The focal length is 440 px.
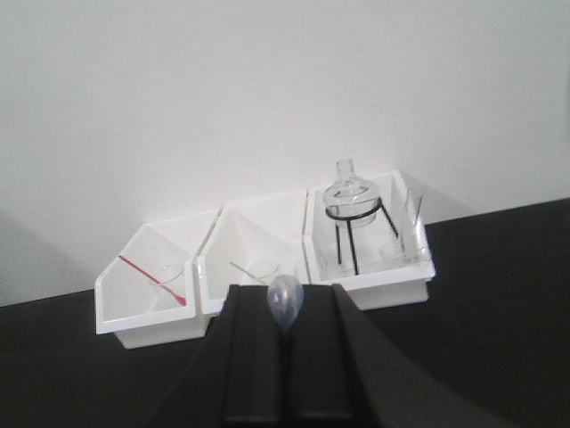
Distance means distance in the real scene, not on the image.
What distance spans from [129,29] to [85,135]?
7.66 inches

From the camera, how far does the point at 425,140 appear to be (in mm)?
694

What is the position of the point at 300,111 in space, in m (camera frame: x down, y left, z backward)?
(-0.141, -0.025, -0.693)

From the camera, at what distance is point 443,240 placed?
0.693m

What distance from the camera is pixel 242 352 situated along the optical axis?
92 millimetres

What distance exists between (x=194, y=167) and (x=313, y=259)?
291mm

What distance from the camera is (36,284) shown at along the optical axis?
34.52 inches

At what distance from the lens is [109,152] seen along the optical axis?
2.458ft

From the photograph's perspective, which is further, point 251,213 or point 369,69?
point 251,213

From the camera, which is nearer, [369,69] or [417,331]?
[417,331]

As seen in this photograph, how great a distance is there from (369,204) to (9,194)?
645mm

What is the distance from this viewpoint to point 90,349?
0.683 m

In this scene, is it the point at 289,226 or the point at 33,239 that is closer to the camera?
the point at 289,226

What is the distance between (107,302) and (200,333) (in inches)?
5.57

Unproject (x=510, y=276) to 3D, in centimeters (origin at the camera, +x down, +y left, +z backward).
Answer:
(9.9, -29.4, -57.6)

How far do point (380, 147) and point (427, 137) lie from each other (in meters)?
0.073

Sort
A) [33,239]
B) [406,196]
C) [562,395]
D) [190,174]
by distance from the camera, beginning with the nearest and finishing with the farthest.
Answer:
[562,395] < [406,196] < [190,174] < [33,239]

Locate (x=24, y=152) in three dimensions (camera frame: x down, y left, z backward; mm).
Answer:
(-83, 446, -761)

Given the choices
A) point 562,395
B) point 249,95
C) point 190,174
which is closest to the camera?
point 562,395

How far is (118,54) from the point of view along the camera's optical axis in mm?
682

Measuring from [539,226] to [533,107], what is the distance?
0.177 m

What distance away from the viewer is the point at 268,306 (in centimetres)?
11.1

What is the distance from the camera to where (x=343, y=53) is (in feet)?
2.138
